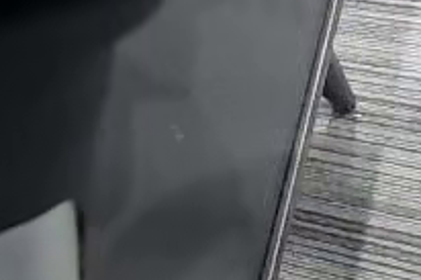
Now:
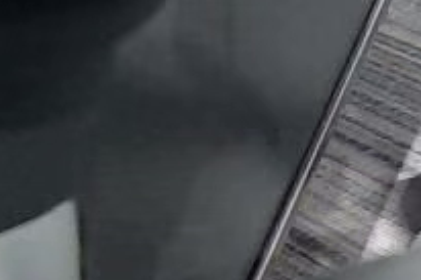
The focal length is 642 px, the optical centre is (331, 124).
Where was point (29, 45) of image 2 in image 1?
on the gripper
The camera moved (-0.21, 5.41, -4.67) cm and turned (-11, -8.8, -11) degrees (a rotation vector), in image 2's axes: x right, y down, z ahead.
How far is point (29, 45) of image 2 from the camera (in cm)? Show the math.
Same point in image 1: it moves with the camera, so can't triangulate
Estimated depth ≈ 5.5 cm
